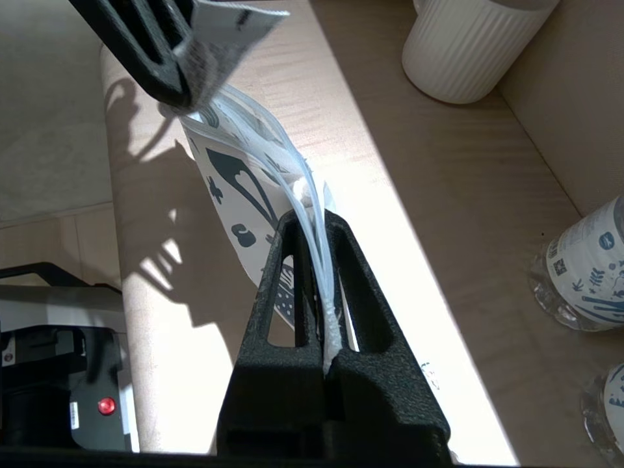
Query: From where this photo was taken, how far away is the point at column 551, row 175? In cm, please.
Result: ~37.4 centimetres
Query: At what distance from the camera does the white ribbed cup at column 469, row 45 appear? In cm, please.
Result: ~33.7 centimetres
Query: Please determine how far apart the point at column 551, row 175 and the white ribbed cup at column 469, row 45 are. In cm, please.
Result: ~13.2 centimetres
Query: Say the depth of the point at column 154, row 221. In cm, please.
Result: ~27.6 centimetres
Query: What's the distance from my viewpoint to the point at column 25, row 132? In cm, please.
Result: ~116.4 centimetres
